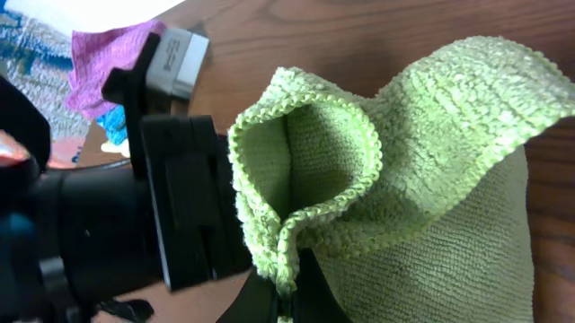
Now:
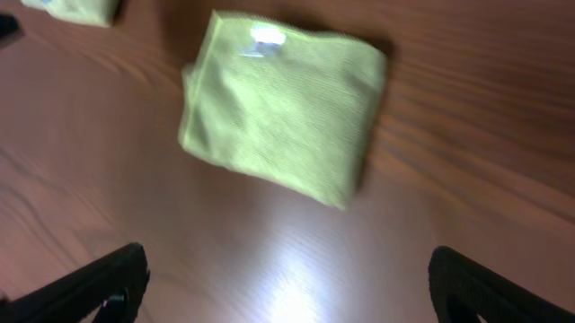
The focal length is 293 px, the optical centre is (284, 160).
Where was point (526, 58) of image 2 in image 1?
out of view
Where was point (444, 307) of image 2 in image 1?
on the gripper
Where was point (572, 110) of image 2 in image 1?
out of view
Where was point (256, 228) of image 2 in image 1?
out of view
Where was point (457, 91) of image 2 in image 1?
out of view
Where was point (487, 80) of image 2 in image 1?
out of view
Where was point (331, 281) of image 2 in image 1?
out of view
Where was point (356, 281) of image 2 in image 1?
out of view
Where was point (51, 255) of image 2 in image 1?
out of view
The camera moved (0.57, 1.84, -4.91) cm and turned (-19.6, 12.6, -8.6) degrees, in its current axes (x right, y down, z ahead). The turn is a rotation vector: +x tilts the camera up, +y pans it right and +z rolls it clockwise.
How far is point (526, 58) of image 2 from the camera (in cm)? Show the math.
In image 1: out of view, so can't triangulate
Estimated depth ≈ 19.7 cm
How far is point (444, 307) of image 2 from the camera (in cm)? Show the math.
In image 1: it moves with the camera, so can't triangulate
Estimated depth ≈ 8.2 cm
